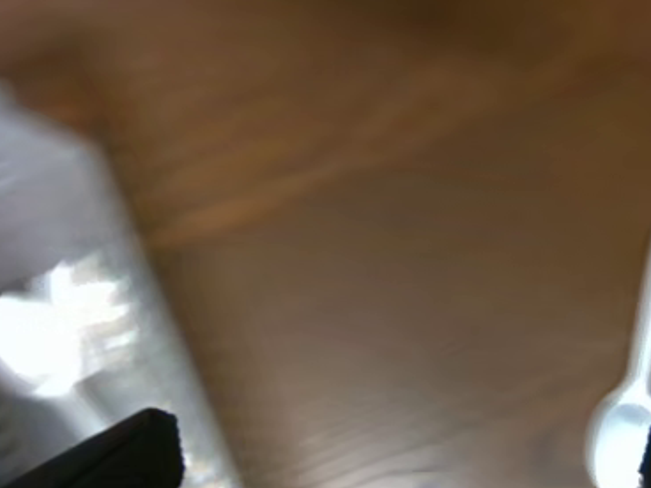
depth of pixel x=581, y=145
I'd say 31.3 centimetres.
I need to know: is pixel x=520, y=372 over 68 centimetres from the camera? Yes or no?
No.
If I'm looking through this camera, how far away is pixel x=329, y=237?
Roughly 33.8 centimetres from the viewpoint.
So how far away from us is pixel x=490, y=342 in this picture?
Its depth is about 32.1 centimetres.
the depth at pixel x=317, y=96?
Around 33.9 centimetres.
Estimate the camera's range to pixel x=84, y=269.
Approximately 35.6 centimetres.
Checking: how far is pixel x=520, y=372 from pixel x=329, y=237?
Best guess: 13.5 centimetres.
